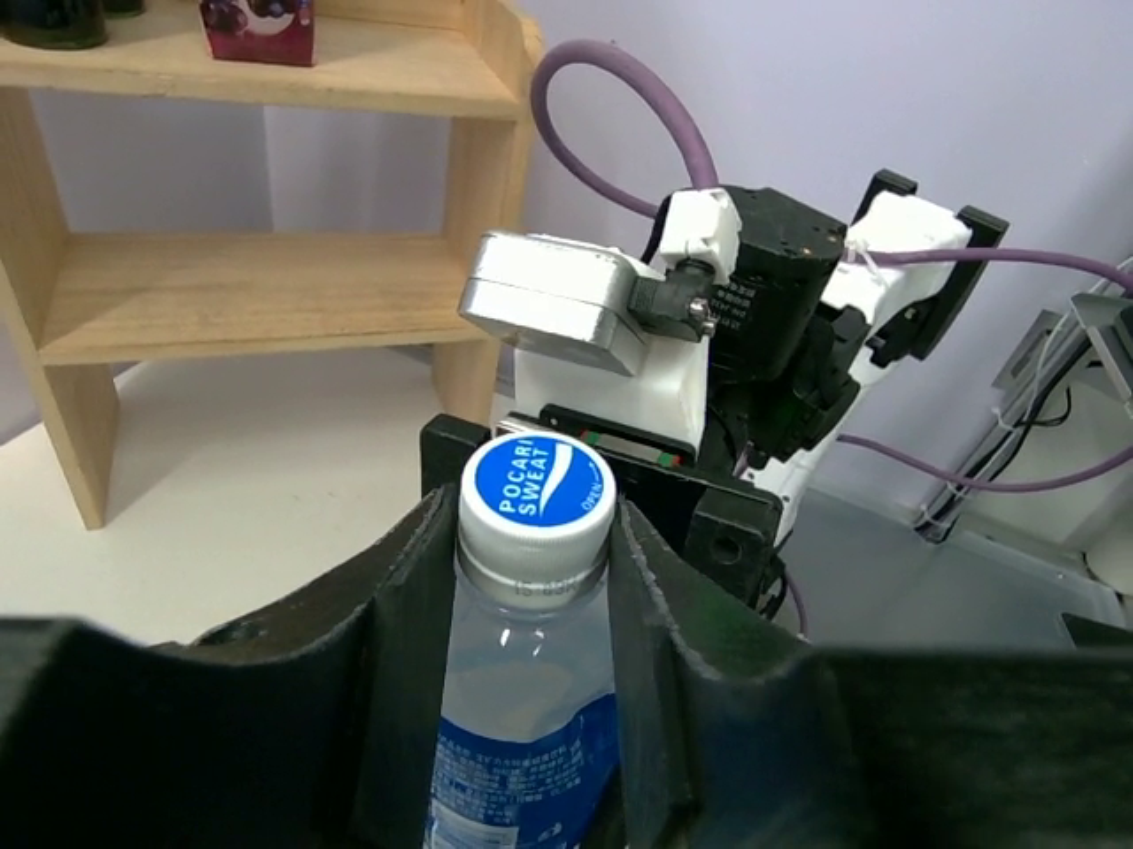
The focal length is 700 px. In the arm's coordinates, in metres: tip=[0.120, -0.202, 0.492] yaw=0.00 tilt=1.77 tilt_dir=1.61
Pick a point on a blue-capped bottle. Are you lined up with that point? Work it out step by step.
Blue-capped bottle: pixel (524, 764)
Going straight down, the gripper lands at: (536, 511)
Gap right in the image ≈ 0.007 m
Gap up in the image ≈ -0.028 m
Image right, in the arm's axes = (cos(yaw), sin(yaw)) = (cos(0.00), sin(0.00)) = (1.000, 0.000)
Image up, in the arm's axes = (-sin(yaw), cos(yaw)) = (0.000, 1.000)
Move = gap right × image right + gap up × image up = 0.007 × (1.000, 0.000) + (-0.028) × (0.000, 1.000) = (0.007, -0.028) m
Target = tip + move = (0.120, -0.202) + (0.007, -0.028) = (0.127, -0.230) m
Length of the move = √(0.007² + (-0.028)²) = 0.029 m
Lined up (within 0.02 m)? 0.029 ≥ 0.02, so no
